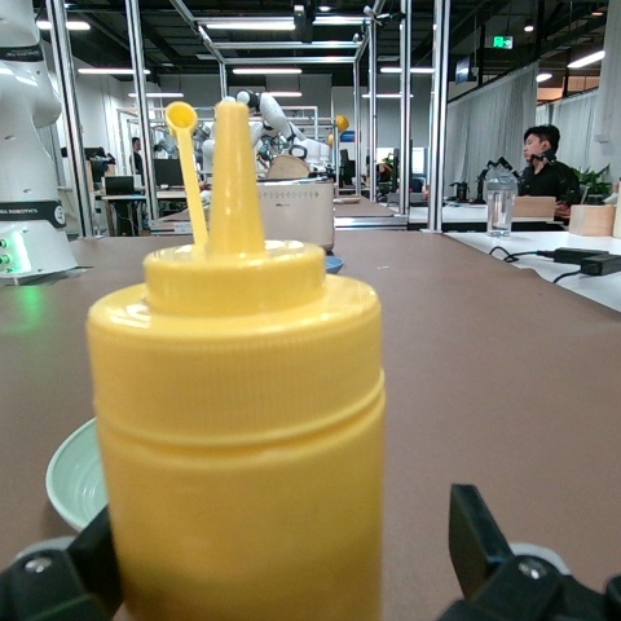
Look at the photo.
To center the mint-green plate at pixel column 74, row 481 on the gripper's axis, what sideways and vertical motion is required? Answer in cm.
left by 14.7 centimeters and down by 5.7 centimeters
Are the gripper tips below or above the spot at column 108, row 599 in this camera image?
above
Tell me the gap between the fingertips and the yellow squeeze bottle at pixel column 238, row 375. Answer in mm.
around 95 millimeters
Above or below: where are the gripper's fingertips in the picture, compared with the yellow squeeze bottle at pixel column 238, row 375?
below
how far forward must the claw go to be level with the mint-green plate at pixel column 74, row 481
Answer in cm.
around 12.9 centimeters
